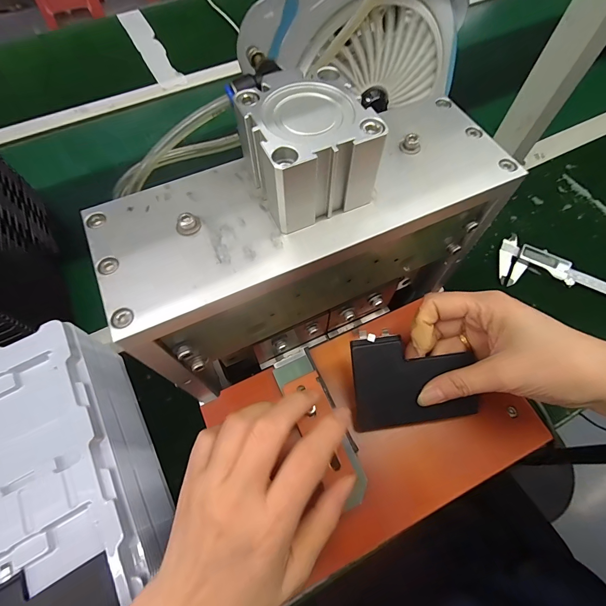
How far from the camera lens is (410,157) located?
191 millimetres

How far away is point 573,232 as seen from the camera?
1.535 feet

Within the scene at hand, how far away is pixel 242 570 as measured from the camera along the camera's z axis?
0.535ft

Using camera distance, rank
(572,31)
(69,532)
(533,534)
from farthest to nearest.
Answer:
(533,534)
(572,31)
(69,532)

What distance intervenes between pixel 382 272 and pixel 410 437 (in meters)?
0.13

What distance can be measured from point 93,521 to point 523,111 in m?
0.60

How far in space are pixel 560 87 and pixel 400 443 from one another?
42.8 cm

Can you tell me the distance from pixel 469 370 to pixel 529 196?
41.2cm

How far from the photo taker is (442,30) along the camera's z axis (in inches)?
13.68

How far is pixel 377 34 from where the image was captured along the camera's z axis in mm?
322

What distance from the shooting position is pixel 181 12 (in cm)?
79.6

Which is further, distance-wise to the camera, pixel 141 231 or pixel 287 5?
pixel 287 5

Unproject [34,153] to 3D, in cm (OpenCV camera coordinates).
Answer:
(-38.8, -21.7, 48.6)

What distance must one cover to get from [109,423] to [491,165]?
1.105 ft

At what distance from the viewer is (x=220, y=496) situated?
17.2 centimetres

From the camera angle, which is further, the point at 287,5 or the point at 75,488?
the point at 287,5

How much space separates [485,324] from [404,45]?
29.6cm

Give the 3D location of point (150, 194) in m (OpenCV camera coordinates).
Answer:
(-0.080, -0.057, 0.177)

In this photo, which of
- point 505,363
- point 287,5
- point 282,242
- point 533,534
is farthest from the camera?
point 533,534

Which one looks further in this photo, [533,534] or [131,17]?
[131,17]

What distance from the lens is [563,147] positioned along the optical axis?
0.54 metres

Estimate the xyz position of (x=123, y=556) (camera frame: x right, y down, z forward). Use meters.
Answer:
(-0.122, 0.172, 0.228)

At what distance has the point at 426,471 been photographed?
241 millimetres
